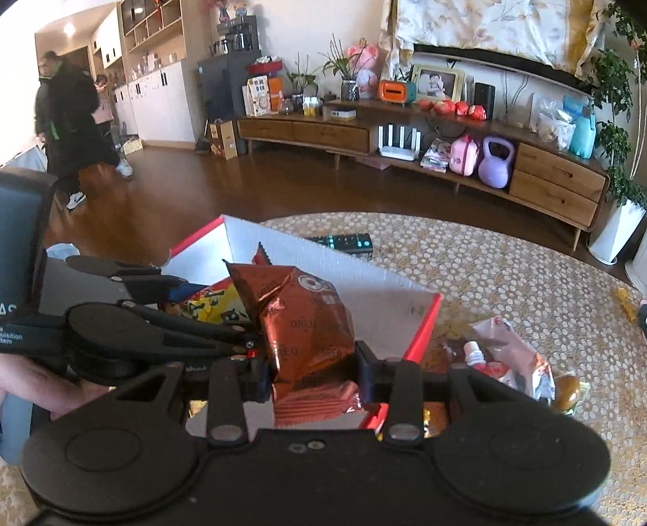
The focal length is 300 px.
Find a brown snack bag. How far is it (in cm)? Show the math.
Position in the image: (299, 311)
Edges: (262, 330), (341, 302)
Span in pixels = √((341 - 262)² + (330 - 302)²) = 84 px
Actual span ≈ 3.6 cm
Distance from the camera = focal length × actual span / span in pixels = 300 × 3.6 / 84 = 12.9 cm
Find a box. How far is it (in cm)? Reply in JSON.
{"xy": [223, 141], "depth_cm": 220.6}
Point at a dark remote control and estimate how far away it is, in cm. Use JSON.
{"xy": [358, 245], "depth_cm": 45.3}
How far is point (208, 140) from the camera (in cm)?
253.7
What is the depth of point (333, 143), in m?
1.79
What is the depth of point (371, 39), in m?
1.46
